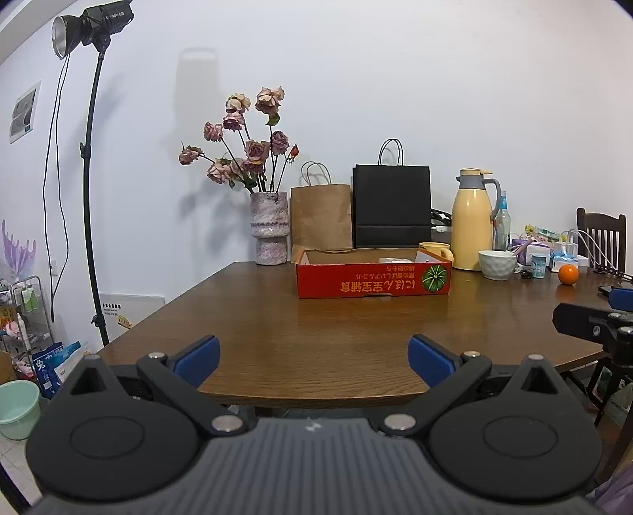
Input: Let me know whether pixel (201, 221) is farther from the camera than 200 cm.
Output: no
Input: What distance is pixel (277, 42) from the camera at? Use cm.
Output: around 92.0 cm
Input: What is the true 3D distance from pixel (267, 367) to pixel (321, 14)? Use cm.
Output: around 126.9 cm
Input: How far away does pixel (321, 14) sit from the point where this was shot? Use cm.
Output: around 88.5 cm
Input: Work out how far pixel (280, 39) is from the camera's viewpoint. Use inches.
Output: around 36.1 in
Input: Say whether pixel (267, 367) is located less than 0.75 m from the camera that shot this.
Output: yes
